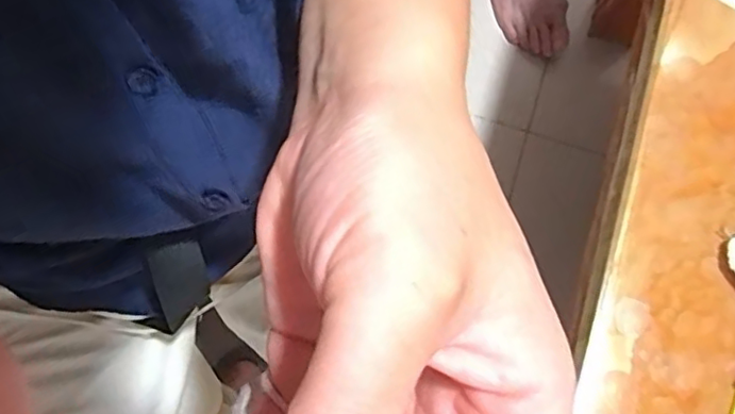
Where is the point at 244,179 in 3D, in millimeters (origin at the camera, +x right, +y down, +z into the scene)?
(-60, -13, 300)

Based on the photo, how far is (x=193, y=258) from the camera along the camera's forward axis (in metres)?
0.373

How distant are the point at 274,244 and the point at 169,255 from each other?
209 mm

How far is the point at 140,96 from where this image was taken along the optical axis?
25.7 cm

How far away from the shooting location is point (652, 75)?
1.638ft

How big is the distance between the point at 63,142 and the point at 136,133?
3.0 centimetres

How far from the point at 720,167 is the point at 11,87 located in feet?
1.497

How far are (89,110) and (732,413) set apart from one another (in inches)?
16.80

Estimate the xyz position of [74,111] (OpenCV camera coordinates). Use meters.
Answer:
(-0.115, -0.037, 0.243)

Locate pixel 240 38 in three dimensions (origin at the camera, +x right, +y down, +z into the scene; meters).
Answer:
(-0.049, -0.063, 0.238)

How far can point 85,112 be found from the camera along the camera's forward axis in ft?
0.809

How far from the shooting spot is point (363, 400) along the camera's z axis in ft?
0.382

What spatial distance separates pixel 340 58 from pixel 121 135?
0.129 meters

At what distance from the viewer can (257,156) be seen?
0.957 feet

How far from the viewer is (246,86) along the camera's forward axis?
0.257 meters

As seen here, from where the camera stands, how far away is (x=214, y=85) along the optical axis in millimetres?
257

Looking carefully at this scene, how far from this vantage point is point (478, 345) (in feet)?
0.458
